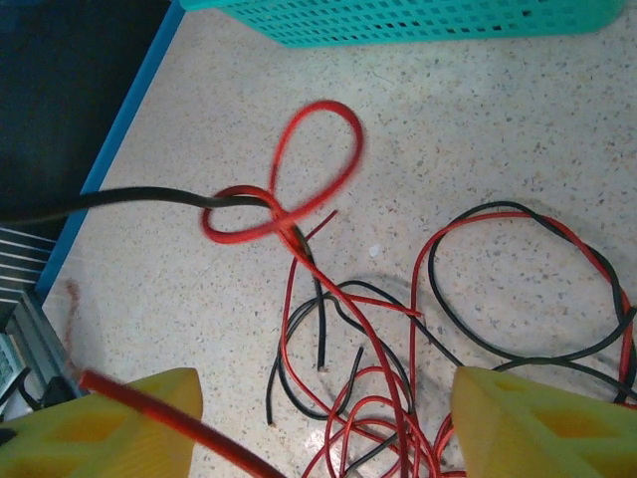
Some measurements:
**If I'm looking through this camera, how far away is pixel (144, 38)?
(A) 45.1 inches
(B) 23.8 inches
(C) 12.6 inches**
B

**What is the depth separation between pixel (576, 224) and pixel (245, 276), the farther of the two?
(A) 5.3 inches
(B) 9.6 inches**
A

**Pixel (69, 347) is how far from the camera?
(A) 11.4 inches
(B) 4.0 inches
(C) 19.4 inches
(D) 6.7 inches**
C

